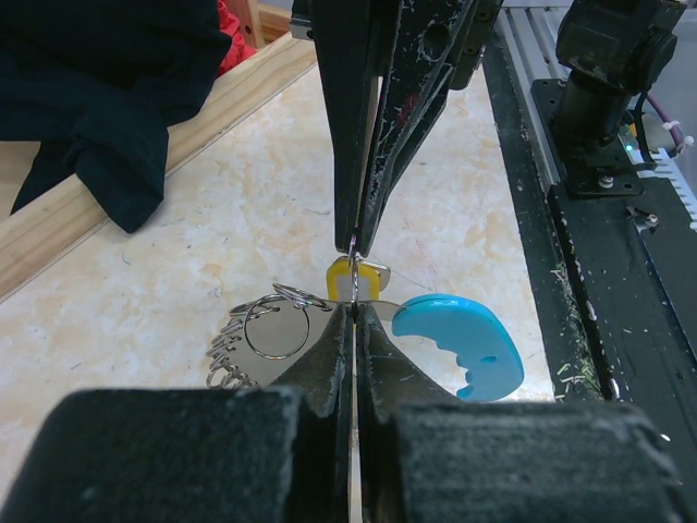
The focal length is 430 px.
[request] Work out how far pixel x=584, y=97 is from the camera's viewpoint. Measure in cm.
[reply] 41 cm
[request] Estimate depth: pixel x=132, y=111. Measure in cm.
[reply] 39 cm
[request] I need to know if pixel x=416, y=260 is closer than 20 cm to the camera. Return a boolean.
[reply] false
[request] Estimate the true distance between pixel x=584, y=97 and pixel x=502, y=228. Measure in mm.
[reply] 154 mm
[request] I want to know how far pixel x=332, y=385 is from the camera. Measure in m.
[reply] 0.08 m
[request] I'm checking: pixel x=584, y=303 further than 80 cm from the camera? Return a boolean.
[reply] false
